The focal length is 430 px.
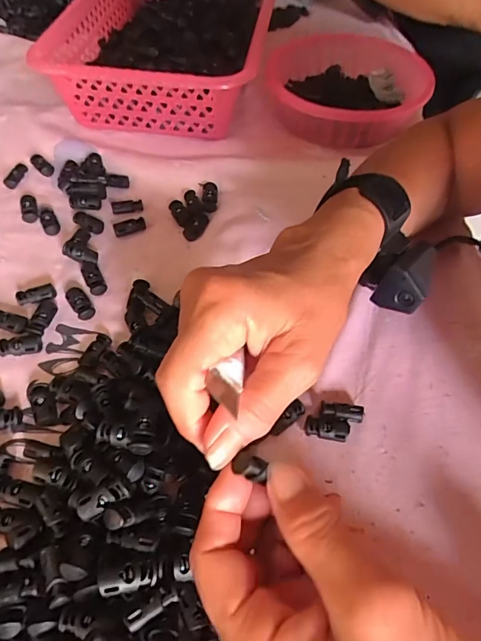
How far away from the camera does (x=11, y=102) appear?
0.479m

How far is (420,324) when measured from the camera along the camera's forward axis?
0.325 m

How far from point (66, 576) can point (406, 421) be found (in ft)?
0.703

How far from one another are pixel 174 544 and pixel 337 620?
0.105 meters

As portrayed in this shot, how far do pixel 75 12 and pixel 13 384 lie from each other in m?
0.398

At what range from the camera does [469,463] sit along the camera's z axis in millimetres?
267

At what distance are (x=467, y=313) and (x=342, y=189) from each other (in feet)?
0.458

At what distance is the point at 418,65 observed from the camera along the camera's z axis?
1.484 ft

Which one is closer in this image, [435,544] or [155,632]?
[155,632]

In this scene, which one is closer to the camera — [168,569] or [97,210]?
[168,569]

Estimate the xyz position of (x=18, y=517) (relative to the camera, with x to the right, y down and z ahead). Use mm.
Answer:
(-123, 109, 237)

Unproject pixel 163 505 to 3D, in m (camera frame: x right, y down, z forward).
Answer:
(-0.043, 0.104, 0.241)

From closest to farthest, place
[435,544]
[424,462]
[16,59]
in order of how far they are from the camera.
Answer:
1. [435,544]
2. [424,462]
3. [16,59]

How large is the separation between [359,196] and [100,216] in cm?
22.7

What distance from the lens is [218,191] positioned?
396 mm

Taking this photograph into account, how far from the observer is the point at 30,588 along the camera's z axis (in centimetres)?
20.6

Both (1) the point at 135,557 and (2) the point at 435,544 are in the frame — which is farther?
(2) the point at 435,544

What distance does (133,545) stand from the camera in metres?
0.218

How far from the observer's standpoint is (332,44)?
1.618ft

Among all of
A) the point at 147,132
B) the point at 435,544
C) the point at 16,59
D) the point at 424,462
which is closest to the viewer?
the point at 435,544

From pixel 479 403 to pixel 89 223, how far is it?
332 millimetres

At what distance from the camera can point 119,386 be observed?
0.278 m

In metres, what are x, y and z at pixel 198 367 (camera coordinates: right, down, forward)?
(-0.018, 0.020, 0.185)
